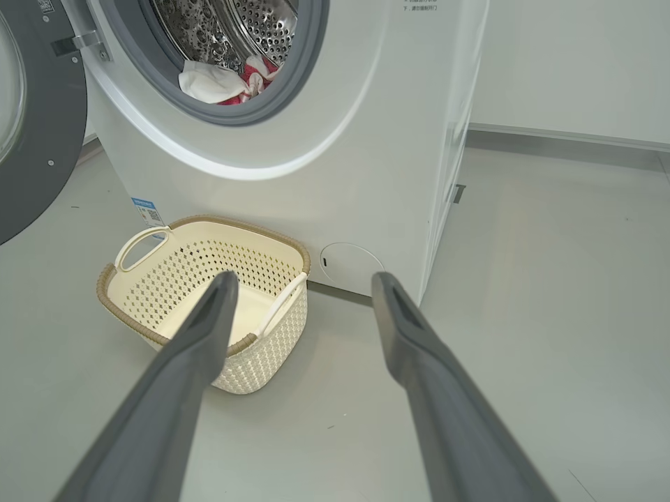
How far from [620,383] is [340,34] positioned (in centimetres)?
55.3

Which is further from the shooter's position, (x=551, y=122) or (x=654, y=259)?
(x=551, y=122)

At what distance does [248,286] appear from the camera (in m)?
0.601

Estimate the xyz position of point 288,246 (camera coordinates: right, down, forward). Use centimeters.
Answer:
(-7.1, -0.8, 51.3)

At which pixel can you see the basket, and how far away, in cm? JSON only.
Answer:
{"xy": [180, 279], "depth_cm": 57.6}

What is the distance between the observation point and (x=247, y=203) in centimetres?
52.6

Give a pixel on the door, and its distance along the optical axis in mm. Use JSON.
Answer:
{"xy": [41, 153], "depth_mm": 420}

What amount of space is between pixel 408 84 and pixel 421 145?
0.063m

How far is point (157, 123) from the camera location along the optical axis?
0.512m

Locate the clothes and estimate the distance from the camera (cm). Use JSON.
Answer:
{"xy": [215, 80], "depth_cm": 47.9}

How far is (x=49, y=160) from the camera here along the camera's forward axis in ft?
1.414

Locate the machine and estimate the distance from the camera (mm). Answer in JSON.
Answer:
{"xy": [333, 175], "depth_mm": 444}

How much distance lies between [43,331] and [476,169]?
1.025m

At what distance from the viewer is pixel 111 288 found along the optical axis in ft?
1.464

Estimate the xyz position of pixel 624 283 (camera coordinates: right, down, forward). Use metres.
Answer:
(0.475, 0.055, 0.608)

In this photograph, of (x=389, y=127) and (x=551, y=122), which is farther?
(x=551, y=122)

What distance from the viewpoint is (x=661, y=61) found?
0.717 metres

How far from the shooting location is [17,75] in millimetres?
378

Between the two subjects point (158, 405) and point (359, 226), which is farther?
point (359, 226)

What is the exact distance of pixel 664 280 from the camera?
609mm

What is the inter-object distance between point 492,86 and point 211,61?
65.0 centimetres
